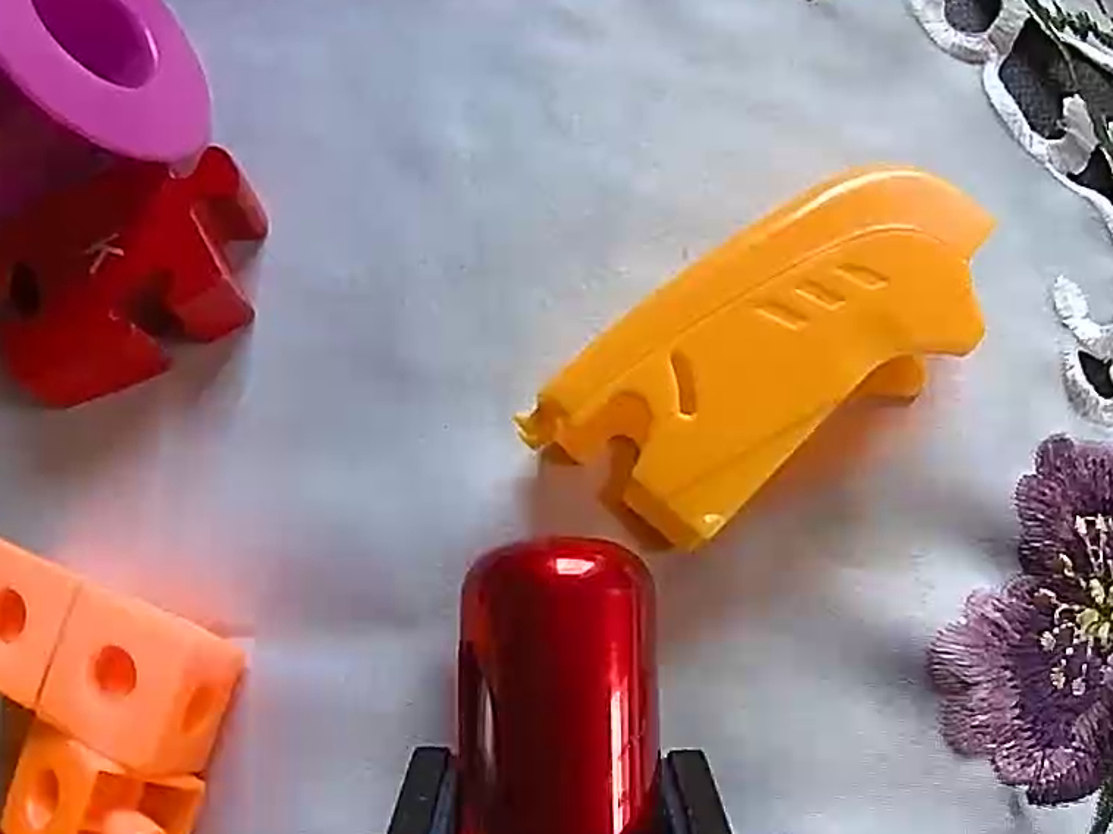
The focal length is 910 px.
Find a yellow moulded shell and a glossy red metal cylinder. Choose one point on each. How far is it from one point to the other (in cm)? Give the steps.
Yellow moulded shell: at (762, 350), depth ≈ 10.9 cm
Glossy red metal cylinder: at (560, 803), depth ≈ 10.5 cm
Difference in the image plane ≈ 6.1 cm
Depth difference = 10.9 - 10.5 = 0.4 cm
Total distance = √(difference in the image plane² + depth difference²) = √(6.1² + 0.4²) = 6.1 cm
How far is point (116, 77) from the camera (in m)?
0.120
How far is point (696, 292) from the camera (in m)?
0.110
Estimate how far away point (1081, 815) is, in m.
0.122
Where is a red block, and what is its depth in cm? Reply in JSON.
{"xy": [115, 279], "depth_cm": 12.0}
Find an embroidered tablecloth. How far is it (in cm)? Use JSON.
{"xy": [499, 218], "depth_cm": 13.6}
